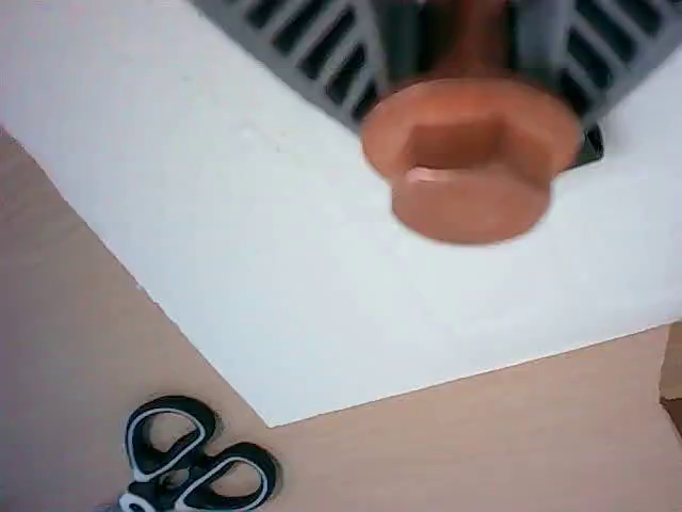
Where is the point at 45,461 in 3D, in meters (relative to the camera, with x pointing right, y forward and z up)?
(-0.147, 0.251, -0.109)

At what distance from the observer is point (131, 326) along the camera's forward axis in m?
0.261

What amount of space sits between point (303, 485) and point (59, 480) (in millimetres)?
127

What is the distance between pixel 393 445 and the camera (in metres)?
0.268

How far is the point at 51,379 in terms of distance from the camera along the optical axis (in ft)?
0.867

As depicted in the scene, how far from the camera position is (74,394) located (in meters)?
0.265

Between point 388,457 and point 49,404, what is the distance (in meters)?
0.186

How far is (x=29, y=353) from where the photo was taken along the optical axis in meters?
0.265

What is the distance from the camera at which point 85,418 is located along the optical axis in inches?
10.39

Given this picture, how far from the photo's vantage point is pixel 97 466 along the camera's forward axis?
0.258 meters

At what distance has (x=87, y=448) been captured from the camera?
25.9 cm

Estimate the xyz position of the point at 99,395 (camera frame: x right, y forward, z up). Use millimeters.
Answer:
(-125, 266, -79)

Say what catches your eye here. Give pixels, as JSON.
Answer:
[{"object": "paper", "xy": [268, 268]}, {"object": "copper bolt", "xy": [469, 160]}]
